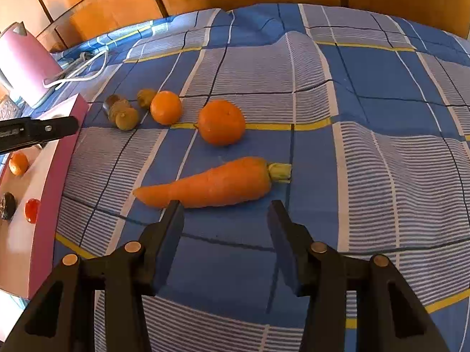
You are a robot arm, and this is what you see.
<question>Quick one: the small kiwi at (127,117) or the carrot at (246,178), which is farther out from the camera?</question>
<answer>small kiwi</answer>
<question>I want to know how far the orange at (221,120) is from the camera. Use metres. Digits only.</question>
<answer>0.180</answer>
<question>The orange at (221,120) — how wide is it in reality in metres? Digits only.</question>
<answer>0.040</answer>
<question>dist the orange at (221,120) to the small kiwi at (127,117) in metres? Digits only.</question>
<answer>0.121</answer>
